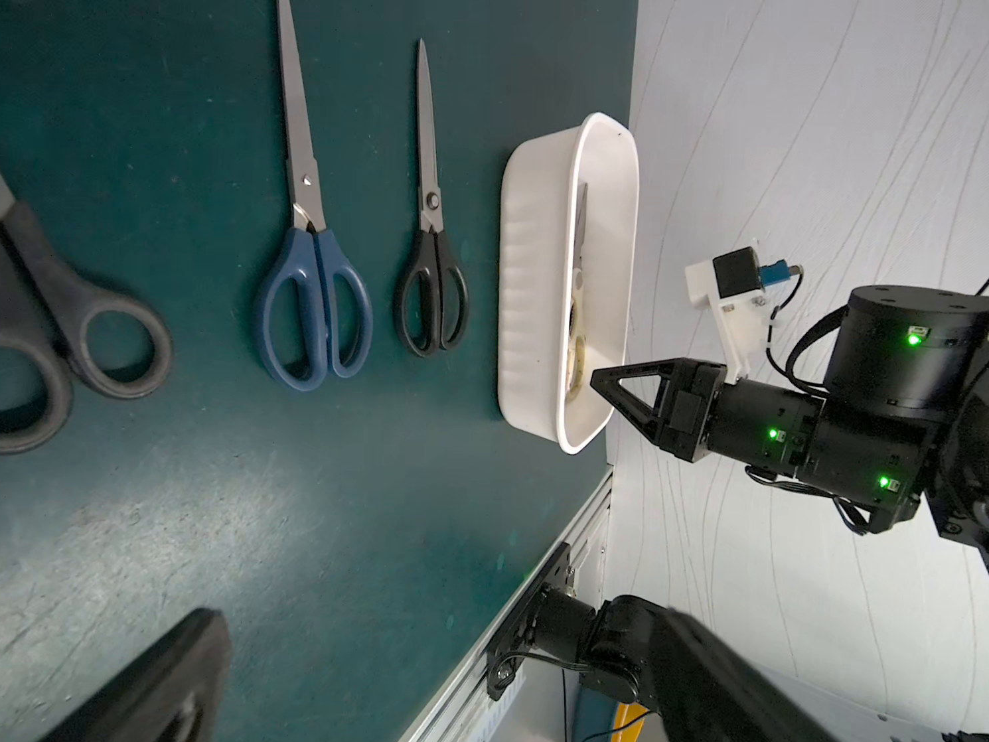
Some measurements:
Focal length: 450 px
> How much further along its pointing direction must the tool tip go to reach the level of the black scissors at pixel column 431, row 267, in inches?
Close to 8.5 inches.
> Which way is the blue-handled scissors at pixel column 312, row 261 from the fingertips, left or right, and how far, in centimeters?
Approximately 5.9 centimeters left.
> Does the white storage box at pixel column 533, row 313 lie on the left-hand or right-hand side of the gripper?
Right, that's it.
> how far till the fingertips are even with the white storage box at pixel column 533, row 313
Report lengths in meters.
Still 0.263 meters.
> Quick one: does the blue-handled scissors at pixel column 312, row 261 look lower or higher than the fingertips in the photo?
The blue-handled scissors at pixel column 312, row 261 is higher in the photo.
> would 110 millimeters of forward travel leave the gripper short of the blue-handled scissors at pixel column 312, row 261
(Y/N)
Y
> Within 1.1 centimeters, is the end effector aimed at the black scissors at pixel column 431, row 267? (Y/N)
N
